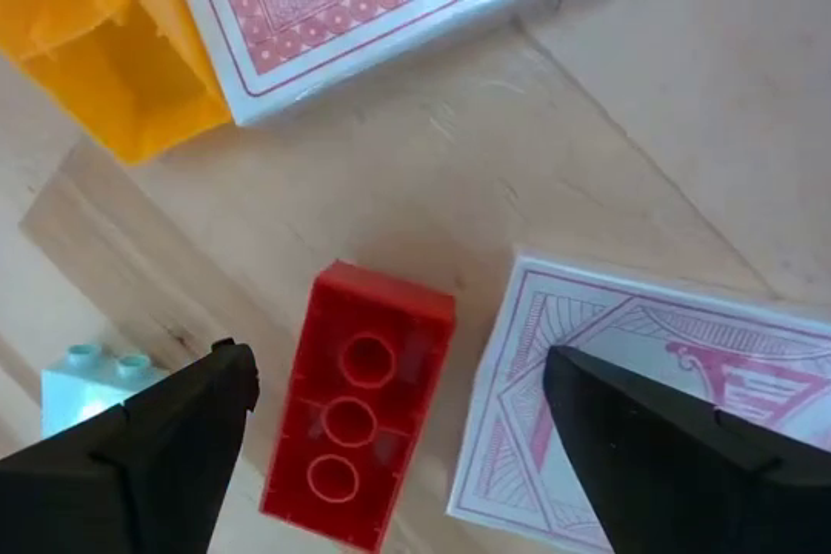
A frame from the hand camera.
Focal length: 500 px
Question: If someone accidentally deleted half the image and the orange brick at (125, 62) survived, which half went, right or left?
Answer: right

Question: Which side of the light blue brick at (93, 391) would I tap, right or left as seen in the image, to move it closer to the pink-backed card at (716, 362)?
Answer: left

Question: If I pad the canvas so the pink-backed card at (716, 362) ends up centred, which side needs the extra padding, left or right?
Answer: right

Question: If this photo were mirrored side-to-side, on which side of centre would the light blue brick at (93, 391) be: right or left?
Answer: right

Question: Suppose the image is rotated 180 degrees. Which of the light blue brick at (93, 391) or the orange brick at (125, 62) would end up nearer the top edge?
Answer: the light blue brick

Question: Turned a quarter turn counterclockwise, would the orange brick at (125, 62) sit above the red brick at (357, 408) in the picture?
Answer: no

